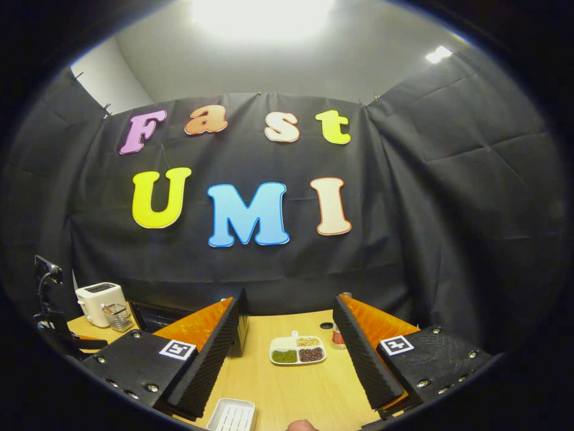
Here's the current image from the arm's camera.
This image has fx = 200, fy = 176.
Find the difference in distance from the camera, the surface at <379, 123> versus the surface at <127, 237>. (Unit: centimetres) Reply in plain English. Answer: It's 23.2 cm farther away.
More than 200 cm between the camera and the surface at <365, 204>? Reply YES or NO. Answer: NO
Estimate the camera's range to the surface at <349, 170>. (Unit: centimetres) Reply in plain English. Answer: 87.6 cm, roughly.
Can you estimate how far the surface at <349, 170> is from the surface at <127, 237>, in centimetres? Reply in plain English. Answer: That's roughly 114.9 cm.
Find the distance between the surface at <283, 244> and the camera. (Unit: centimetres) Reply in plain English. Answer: About 79.3 cm from the camera.
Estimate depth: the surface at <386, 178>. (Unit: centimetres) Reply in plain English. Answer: I'd estimate 89.4 cm.
